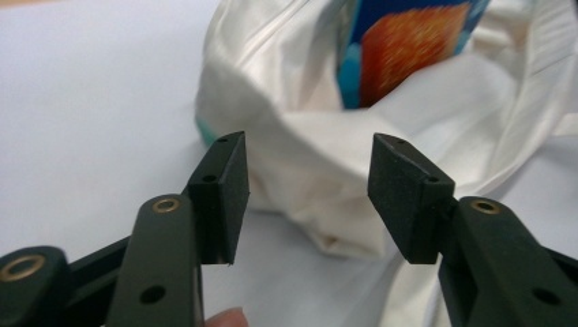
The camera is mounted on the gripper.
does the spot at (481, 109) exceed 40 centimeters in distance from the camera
no
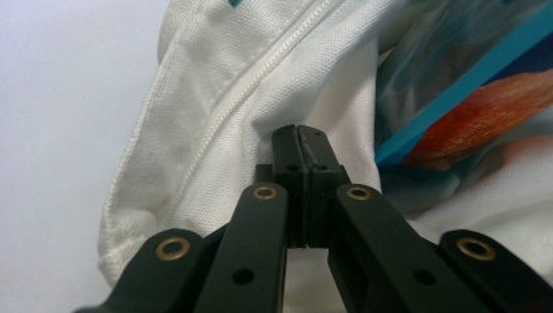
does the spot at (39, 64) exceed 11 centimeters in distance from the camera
yes
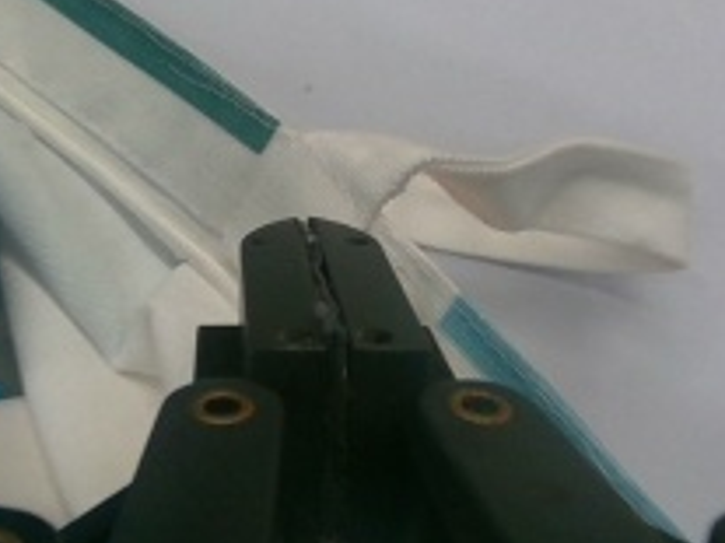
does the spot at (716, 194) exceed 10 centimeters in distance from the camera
yes
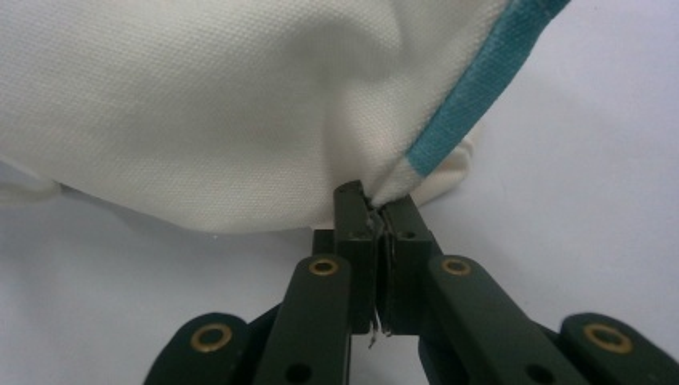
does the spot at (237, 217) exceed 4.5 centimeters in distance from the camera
yes
